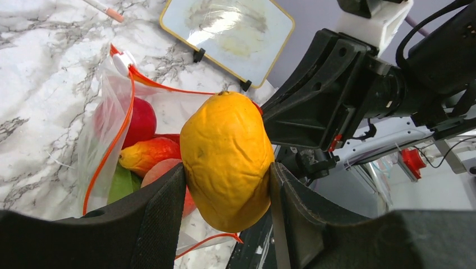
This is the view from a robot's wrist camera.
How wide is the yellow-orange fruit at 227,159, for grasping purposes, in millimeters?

Roughly 51 millimeters

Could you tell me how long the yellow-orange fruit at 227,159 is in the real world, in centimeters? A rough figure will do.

Roughly 8 centimeters

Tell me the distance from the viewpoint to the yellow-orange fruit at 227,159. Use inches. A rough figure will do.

Roughly 5 inches

